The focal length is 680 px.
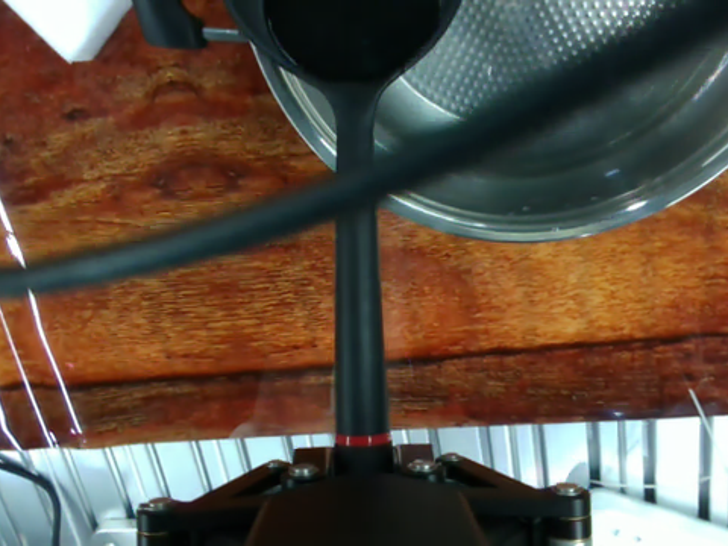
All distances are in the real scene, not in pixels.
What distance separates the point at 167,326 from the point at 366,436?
1.329 feet

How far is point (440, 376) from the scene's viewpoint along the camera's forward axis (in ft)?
1.70

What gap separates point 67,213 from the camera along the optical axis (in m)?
0.51

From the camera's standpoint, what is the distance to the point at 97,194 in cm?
50.1

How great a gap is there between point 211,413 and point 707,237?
15.45 inches

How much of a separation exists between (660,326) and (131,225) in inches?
15.24

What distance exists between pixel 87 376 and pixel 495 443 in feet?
1.10

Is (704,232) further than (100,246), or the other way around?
(100,246)

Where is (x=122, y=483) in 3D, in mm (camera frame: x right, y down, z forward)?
(-212, 184, 601)

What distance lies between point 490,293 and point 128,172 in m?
0.27

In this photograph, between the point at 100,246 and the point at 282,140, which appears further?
the point at 100,246

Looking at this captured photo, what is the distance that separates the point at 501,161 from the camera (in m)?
0.43

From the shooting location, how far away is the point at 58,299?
53.9cm

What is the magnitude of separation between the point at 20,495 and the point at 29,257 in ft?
0.78

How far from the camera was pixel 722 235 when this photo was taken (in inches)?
17.74

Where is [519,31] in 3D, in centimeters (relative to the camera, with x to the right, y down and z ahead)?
(9.3, -14.4, 41.2)

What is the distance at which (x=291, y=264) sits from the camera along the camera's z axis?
0.50 meters

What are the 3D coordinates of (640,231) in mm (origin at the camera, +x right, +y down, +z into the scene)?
(184, -28, 457)

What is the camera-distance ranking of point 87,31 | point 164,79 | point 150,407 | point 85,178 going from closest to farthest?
1. point 87,31
2. point 164,79
3. point 85,178
4. point 150,407

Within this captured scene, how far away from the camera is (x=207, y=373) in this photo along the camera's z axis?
0.55 meters

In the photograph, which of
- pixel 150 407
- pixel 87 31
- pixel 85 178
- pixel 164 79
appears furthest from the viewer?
pixel 150 407

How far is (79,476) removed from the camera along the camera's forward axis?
605 millimetres
